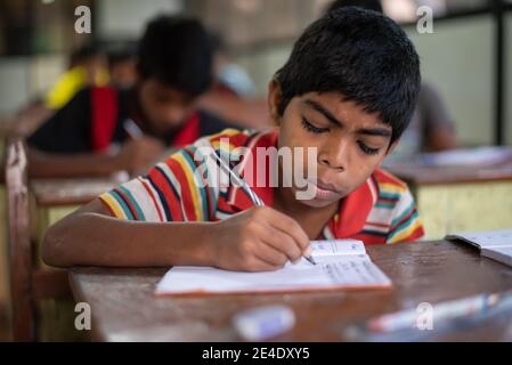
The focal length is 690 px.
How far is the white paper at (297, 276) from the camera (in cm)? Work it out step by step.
Edge pixels: (156, 285), (389, 278)
Real size ≈ 24.0 cm
Size in the image = sqrt((389 - 156)^2 + (285 - 278)^2) = 233 px
Depth = focal length * real size / size in the image = 690 * 24.0 / 233 = 71.1 cm
